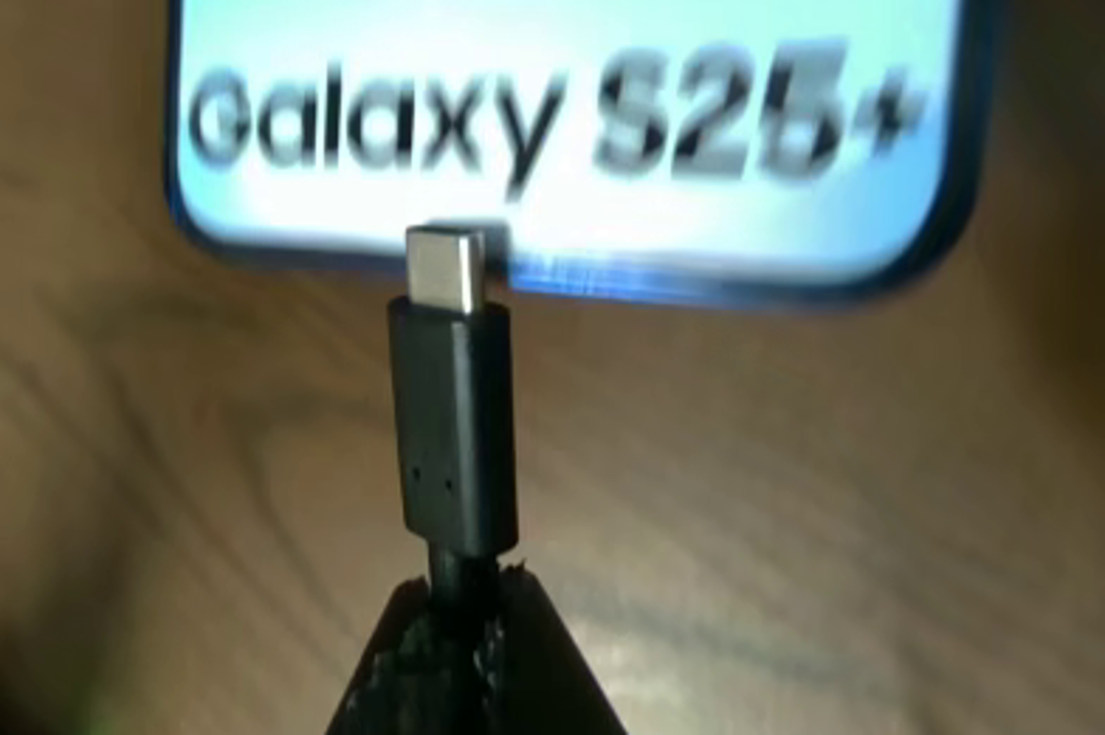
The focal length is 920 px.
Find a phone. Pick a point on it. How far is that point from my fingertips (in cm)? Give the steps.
Where the fingertips would meet: pixel (440, 657), depth ≈ 9.5 cm
Phone: pixel (604, 35), depth ≈ 7.2 cm
Ahead = object depth - fingertip depth = 7.2 - 9.5 = -2.3 cm
Right of the fingertips ≈ 1.3 cm
Down from the fingertips ≈ -5.7 cm
Total distance = sqrt(ahead^2 + right^2 + down^2) = sqrt((-2.3)^2 + 1.3^2 + (-5.7)^2) = 6.3 cm
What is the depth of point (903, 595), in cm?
21.9
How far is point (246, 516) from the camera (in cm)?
31.5
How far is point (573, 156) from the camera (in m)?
0.074
